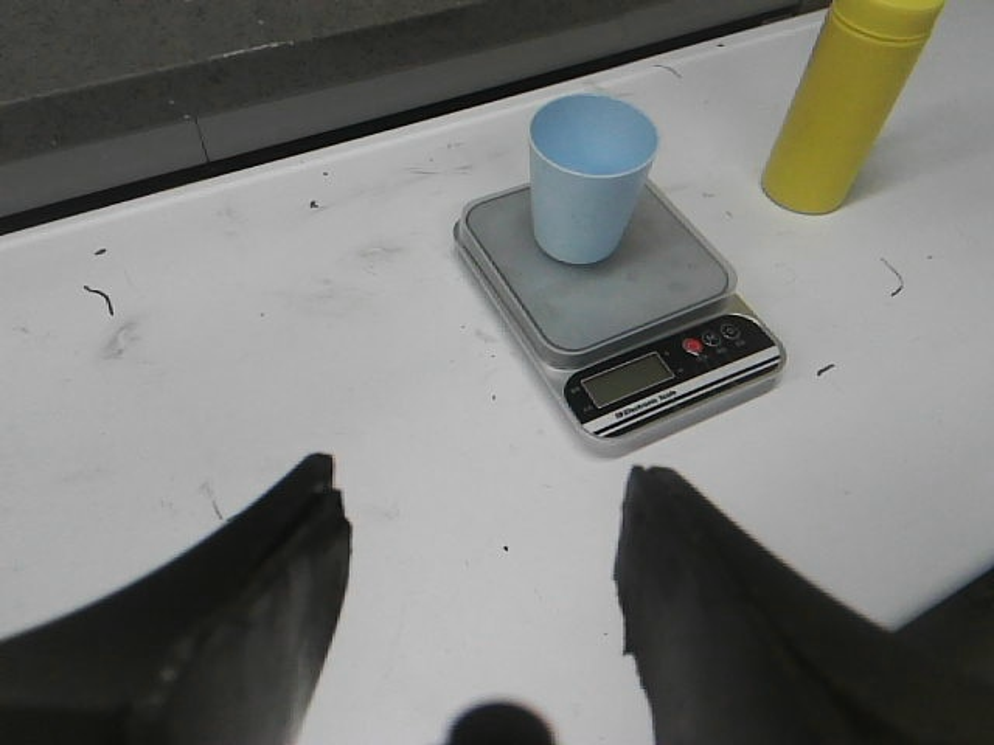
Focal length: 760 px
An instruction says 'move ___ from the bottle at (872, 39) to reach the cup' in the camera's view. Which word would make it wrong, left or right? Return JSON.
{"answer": "right"}
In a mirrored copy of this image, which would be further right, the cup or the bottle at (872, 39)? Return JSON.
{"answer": "the cup"}
